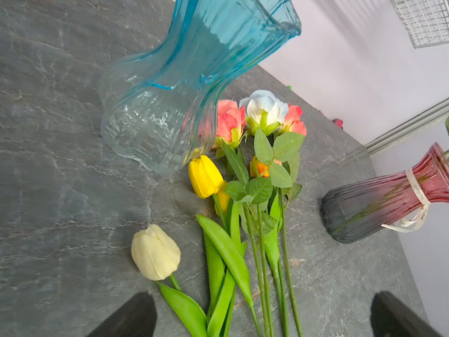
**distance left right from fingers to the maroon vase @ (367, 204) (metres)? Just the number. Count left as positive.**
-0.192

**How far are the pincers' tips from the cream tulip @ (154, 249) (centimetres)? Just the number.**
13.3

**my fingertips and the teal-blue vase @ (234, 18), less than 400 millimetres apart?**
yes

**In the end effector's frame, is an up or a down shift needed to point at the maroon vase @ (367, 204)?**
down

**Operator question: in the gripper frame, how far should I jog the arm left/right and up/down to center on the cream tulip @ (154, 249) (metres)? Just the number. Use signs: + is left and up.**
[0.088, -0.053]

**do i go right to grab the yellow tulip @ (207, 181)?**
no

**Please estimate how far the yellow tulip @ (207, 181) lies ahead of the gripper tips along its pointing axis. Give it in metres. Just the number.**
0.160

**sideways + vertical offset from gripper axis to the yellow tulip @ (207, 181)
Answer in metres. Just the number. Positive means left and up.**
[0.057, -0.033]

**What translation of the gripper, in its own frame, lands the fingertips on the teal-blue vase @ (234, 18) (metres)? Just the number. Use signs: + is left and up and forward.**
[0.015, 0.103, 0.098]

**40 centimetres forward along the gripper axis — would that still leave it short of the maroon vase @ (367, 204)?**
no

